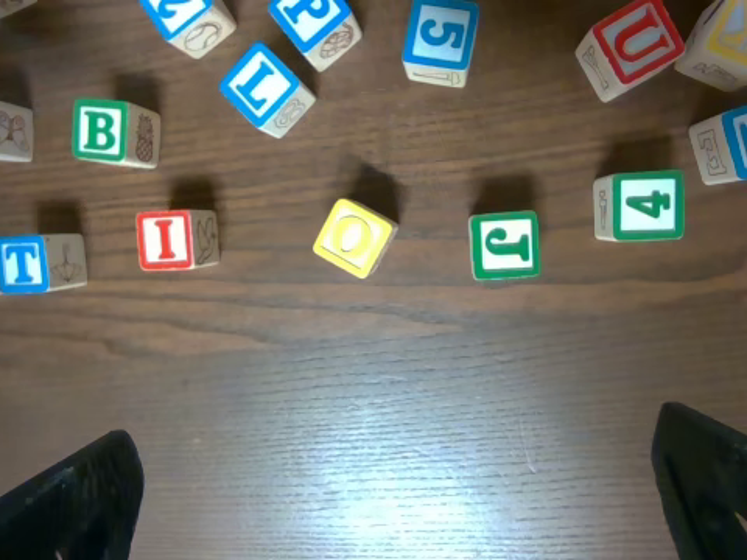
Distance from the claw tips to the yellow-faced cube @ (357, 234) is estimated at 0.16 m.
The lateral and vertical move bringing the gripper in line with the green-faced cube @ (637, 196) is 0.11 m to the right and 0.01 m up.
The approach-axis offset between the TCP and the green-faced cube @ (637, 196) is 0.15 m.
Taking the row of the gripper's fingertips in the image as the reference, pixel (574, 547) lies below it.
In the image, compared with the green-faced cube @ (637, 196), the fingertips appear lower.
